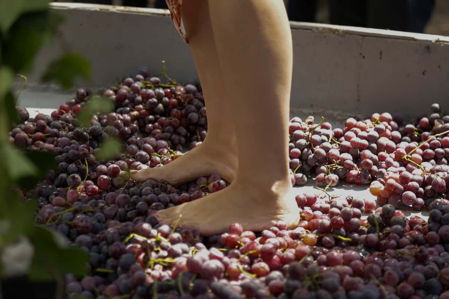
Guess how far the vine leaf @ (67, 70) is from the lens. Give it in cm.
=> 97.9 centimetres
